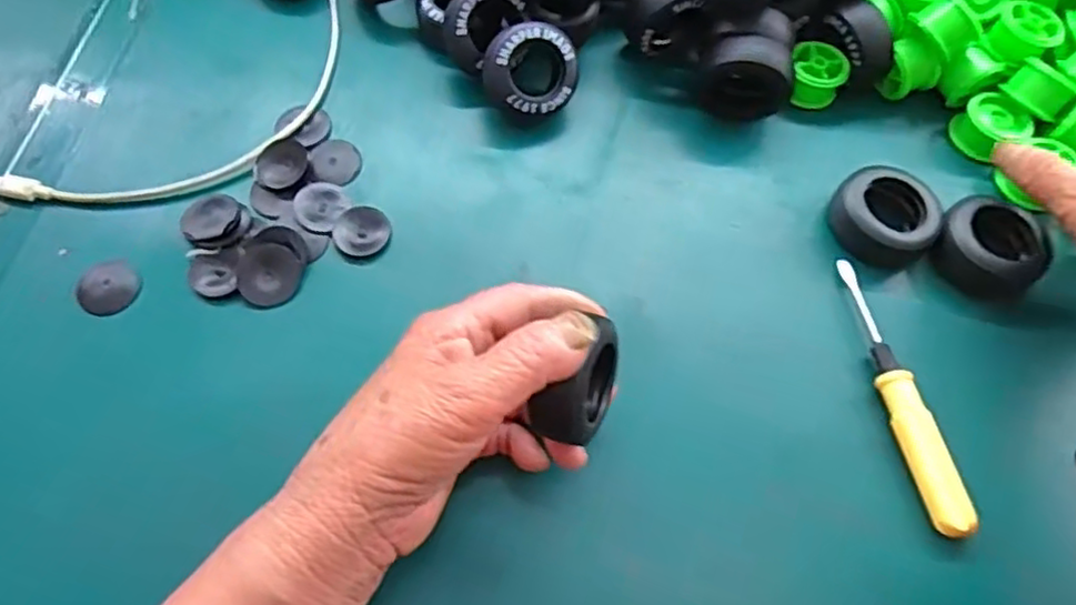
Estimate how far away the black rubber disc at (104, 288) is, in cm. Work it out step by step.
Endpoints: (75, 288), (141, 288)
Actual size ≈ 3.0 cm
Apparent size = 141 - 75 = 66 px
Focal length ≈ 730 px
Distance from the camera = focal length * actual size / apparent size = 730 * 3.0 / 66 = 33.2 cm
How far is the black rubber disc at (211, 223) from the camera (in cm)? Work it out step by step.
Endpoints: (179, 219), (241, 219)
Actual size ≈ 3.0 cm
Apparent size = 241 - 179 = 62 px
Distance from the camera = focal length * actual size / apparent size = 730 * 3.0 / 62 = 35.3 cm
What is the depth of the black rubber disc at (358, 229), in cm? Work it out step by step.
Endpoints: (331, 232), (392, 232)
Actual size ≈ 3.0 cm
Apparent size = 392 - 331 = 61 px
Distance from the camera = focal length * actual size / apparent size = 730 * 3.0 / 61 = 35.9 cm
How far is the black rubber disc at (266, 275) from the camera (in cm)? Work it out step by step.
Endpoints: (236, 267), (305, 267)
Actual size ≈ 3.3 cm
Apparent size = 305 - 236 = 69 px
Distance from the camera = focal length * actual size / apparent size = 730 * 3.3 / 69 = 34.9 cm
